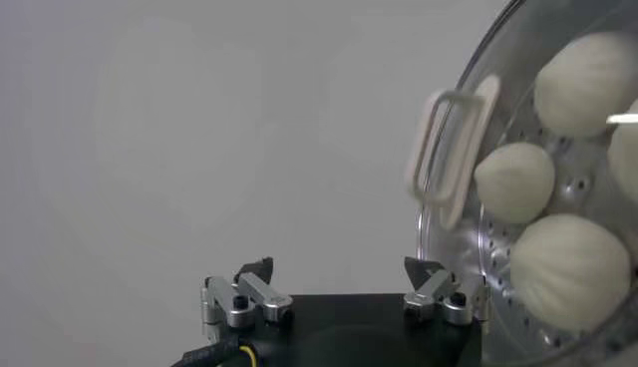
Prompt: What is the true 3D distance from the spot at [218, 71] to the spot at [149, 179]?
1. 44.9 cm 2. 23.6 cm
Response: 2.

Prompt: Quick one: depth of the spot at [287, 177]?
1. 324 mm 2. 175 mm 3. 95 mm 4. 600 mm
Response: 4.

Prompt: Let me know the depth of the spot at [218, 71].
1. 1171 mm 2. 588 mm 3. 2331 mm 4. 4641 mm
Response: 2.

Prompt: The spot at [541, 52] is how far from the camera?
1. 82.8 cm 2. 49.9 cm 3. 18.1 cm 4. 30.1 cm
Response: 4.

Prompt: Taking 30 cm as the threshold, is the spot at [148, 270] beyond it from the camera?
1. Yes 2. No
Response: 1.

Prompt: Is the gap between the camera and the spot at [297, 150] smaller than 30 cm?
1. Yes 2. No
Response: 2.

